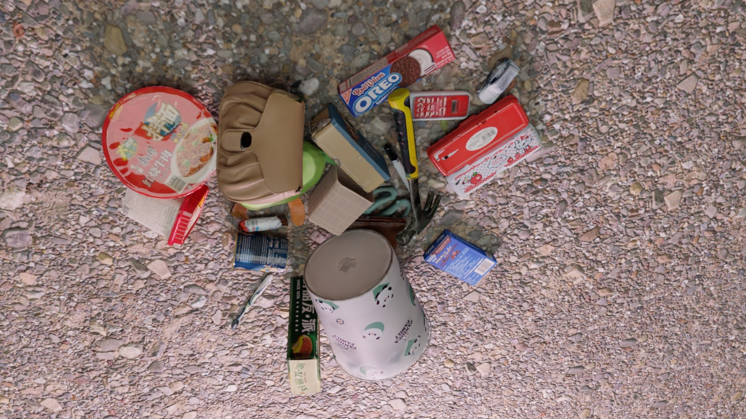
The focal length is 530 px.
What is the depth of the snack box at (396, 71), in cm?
93.8
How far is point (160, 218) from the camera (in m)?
0.942
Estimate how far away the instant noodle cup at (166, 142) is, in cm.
93.4
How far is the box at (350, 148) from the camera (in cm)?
99.9
